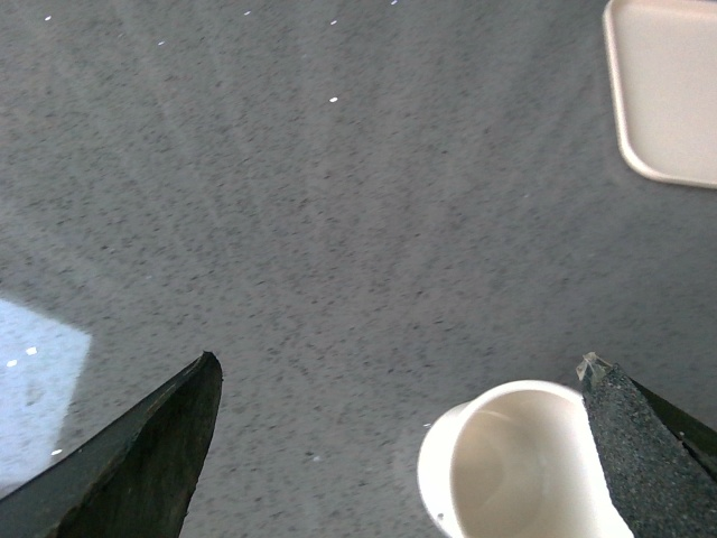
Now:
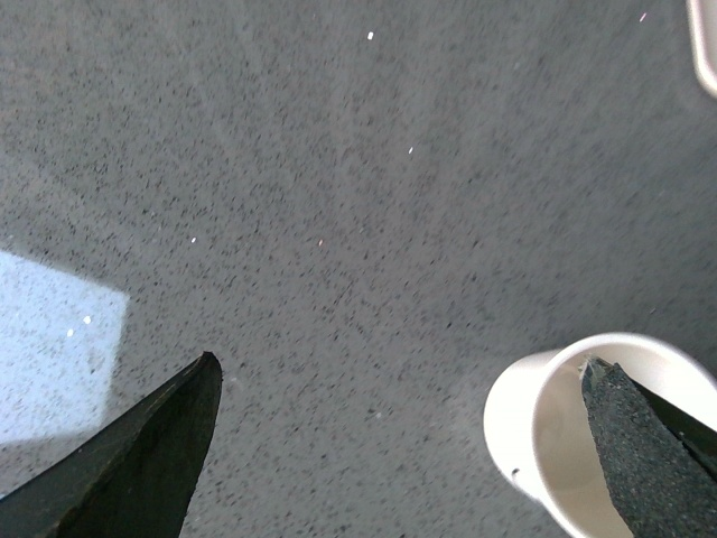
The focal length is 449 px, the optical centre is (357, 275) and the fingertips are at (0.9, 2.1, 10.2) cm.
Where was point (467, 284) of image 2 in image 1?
[410, 331]
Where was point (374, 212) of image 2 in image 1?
[326, 259]
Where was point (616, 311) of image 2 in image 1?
[549, 363]
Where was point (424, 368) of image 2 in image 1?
[363, 412]
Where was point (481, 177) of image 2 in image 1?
[427, 232]
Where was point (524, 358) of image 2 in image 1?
[458, 405]
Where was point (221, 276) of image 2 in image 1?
[172, 313]
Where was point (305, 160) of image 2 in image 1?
[263, 208]
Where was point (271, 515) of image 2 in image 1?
out of view
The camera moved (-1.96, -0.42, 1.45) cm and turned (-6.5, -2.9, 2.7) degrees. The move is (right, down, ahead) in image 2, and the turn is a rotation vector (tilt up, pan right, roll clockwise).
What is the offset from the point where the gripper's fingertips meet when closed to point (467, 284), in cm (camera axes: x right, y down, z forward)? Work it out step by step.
In image 1: (410, 331)
Lens distortion: small
Corrected for the turn = (410, 331) rotated by (6.5, 2.9, -2.7) degrees = (434, 277)
Parallax in x = 434 - 467 = -33 px
Pixels from centre = 434 - 357 = 77 px
Depth = (focal length * move right - pixels from centre * move ahead) / parallax = (449 * (-1.96) - 77 * 1.45) / (-33) = (-880.04 - 111.65) / (-33) = -991.69 / (-33) = 30.1 cm
Right of the camera = (x - centre x) * depth / focal length = (467 - 357) * 30.1 / 449 = 7.4 cm
Down from the camera = (y - centre y) * depth / focal length = (284 - 275) * 30.1 / 449 = 0.6 cm
Offset = (right, down, depth) - fingertips = (7.4, 0.6, 30.1) - (0.9, 2.1, 10.2) = (6.5, -1.5, 19.9) cm
Between the fingers? no
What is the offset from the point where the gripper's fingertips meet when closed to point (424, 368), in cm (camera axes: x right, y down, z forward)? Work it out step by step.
In image 1: (363, 412)
Lens distortion: small
Corrected for the turn = (363, 412) rotated by (6.5, 2.9, -2.7) degrees = (390, 357)
Parallax in x = 390 - 424 = -34 px
Pixels from centre = 390 - 357 = 33 px
Depth = (focal length * move right - pixels from centre * move ahead) / parallax = (449 * (-1.96) - 33 * 1.45) / (-34) = (-880.04 - 47.85) / (-34) = -927.89 / (-34) = 27.3 cm
Right of the camera = (x - centre x) * depth / focal length = (424 - 357) * 27.3 / 449 = 4.1 cm
Down from the camera = (y - centre y) * depth / focal length = (368 - 275) * 27.3 / 449 = 5.7 cm
Offset = (right, down, depth) - fingertips = (4.1, 5.7, 27.3) - (0.9, 2.1, 10.2) = (3.2, 3.6, 17.1) cm
Between the fingers? no
